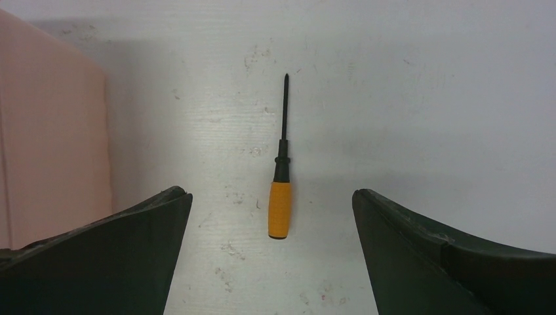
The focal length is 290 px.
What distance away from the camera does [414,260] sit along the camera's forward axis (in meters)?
0.086

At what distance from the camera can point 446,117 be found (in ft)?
0.915

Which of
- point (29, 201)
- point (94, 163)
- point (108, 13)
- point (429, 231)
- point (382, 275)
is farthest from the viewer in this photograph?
point (108, 13)

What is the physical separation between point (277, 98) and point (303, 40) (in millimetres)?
63

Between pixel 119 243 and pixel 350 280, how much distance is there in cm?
26.5

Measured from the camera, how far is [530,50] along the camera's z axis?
0.889 ft

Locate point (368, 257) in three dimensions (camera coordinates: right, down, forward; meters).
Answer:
(0.042, 0.045, 0.128)

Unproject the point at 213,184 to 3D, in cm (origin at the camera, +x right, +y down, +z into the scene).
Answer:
(-6.5, 2.9, 29.6)

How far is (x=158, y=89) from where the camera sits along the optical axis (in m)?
0.293

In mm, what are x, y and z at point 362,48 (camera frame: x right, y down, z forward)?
(86, -107, 279)

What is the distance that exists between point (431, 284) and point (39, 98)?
24.6 cm

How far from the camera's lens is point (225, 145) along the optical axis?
29.3 cm

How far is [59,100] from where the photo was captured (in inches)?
8.52

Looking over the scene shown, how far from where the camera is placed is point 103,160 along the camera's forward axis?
0.286 m

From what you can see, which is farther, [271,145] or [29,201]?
[271,145]

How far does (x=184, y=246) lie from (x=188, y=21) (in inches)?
9.18

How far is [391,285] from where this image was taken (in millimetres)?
102

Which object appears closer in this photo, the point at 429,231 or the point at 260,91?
the point at 429,231

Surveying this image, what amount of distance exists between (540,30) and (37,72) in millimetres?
428

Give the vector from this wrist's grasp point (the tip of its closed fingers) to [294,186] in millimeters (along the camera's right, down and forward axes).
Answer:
(22, 12, 142)

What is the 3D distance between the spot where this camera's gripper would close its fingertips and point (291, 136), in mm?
146

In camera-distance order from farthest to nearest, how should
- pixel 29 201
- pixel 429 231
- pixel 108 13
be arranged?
1. pixel 108 13
2. pixel 29 201
3. pixel 429 231

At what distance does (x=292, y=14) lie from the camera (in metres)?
0.281

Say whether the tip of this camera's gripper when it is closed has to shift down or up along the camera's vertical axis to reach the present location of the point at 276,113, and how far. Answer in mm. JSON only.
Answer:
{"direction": "up", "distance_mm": 62}

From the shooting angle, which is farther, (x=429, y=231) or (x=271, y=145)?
(x=271, y=145)

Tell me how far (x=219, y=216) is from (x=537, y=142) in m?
0.326

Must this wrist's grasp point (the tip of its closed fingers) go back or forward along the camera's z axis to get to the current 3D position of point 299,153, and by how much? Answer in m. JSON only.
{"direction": "forward", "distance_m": 0.140}
